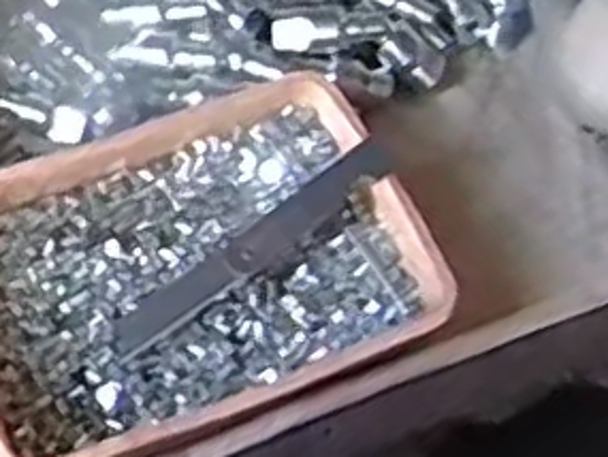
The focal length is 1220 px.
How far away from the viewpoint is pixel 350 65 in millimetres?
590

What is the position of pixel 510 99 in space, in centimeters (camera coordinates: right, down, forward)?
(10.1, -6.4, 61.9)

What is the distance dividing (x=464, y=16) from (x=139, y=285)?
0.730 ft

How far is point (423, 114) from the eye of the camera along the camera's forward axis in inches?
23.57

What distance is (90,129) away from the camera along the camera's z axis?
0.56m

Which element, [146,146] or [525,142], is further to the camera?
[525,142]

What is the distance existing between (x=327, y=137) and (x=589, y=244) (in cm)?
12.8

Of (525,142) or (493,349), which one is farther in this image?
(525,142)

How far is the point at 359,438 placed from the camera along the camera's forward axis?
51.7cm

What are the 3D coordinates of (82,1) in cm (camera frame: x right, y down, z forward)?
(-10.5, -10.8, 57.5)

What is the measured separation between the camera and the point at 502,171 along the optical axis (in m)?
0.59

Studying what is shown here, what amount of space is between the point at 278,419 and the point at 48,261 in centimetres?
11.9

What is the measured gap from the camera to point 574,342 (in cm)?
56.2

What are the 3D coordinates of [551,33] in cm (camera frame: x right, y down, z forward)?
(11.7, -9.3, 59.7)

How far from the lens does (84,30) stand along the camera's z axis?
0.57 meters

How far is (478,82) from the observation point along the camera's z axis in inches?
24.44

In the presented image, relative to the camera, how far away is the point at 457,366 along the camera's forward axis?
53.3cm

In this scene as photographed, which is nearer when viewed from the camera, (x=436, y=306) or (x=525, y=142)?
(x=436, y=306)

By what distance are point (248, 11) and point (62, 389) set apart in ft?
0.68

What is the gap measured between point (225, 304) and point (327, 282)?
0.150 feet

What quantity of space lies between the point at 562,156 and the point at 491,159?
0.04m
